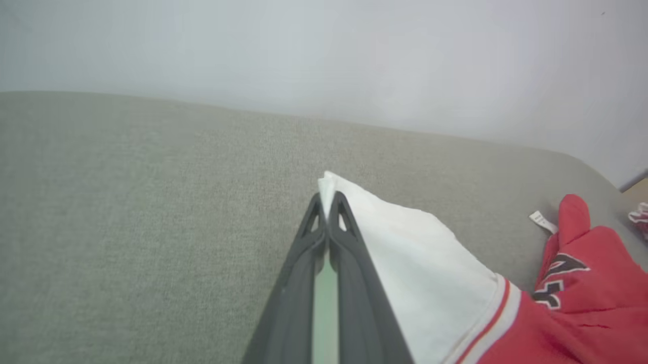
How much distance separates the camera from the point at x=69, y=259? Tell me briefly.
Maybe 14.5 centimeters.
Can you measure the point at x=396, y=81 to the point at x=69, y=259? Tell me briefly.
They're about 50.0 centimeters apart.
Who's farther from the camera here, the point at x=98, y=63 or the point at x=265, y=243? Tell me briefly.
The point at x=98, y=63, it's more distant.
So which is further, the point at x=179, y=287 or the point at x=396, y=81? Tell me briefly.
The point at x=396, y=81 is farther.
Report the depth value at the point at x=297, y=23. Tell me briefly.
Somewhere near 36.4 centimeters.
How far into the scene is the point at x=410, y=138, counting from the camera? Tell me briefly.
Looks like 35.4 centimeters.
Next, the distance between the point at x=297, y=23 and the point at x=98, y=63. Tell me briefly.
roughly 31.1 centimeters
